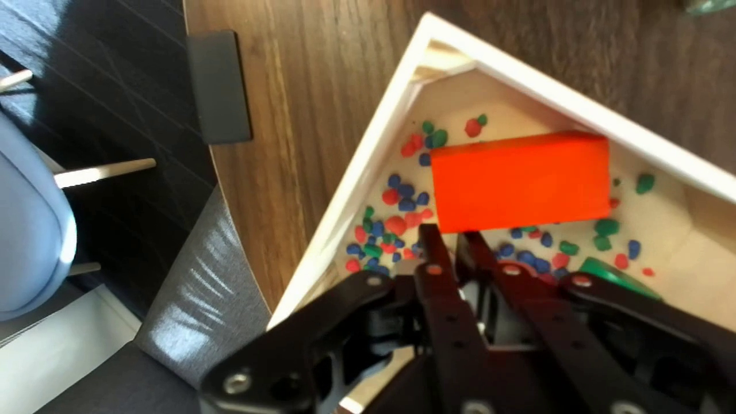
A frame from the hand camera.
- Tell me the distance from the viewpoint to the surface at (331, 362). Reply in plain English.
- By my estimate, the surface at (331, 362) is 4.0 inches from the camera.
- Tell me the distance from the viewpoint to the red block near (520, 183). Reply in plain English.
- By my estimate, the red block near (520, 183) is 5.9 inches from the camera.
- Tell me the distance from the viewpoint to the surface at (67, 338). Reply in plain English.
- By my estimate, the surface at (67, 338) is 58.4 inches from the camera.
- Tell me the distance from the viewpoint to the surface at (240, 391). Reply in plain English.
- By my estimate, the surface at (240, 391) is 3.2 inches from the camera.
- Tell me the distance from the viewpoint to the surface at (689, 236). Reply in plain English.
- By my estimate, the surface at (689, 236) is 6.8 inches from the camera.
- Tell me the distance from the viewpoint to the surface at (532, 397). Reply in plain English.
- By my estimate, the surface at (532, 397) is 3.2 inches from the camera.
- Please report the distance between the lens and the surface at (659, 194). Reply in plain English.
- The z-distance from the camera to the surface at (659, 194) is 6.7 inches.
